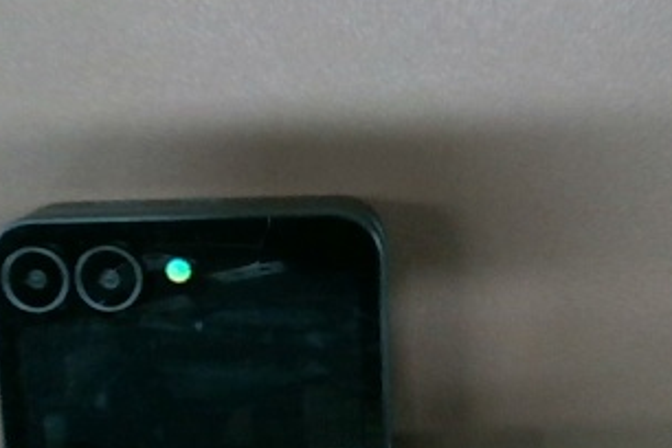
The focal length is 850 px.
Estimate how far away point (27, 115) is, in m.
0.158
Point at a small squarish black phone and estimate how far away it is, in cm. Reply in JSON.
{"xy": [194, 343], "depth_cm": 14.1}
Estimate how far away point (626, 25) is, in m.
0.152
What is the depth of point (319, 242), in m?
0.137
